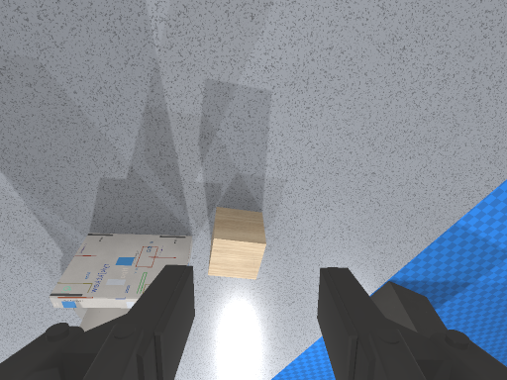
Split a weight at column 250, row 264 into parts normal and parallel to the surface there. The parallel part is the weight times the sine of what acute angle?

0 degrees

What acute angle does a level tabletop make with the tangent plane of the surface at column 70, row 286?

90 degrees

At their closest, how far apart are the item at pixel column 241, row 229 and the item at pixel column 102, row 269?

0.8 in

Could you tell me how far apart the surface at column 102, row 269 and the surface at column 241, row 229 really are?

5.1 in

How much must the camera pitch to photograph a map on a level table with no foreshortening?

33 degrees

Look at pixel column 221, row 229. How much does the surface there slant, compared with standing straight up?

0 degrees

